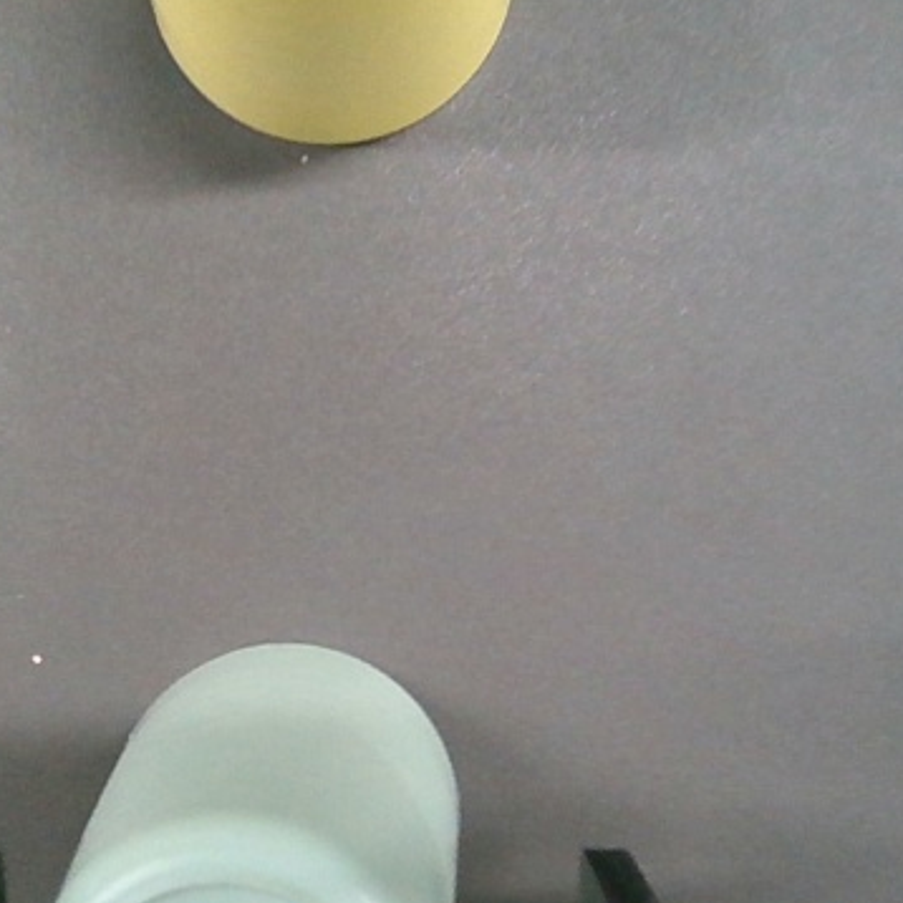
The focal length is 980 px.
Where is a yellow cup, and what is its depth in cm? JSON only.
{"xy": [326, 39], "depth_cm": 16.8}
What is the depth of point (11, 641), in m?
0.21
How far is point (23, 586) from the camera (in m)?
0.21
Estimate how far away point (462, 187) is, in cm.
20.5
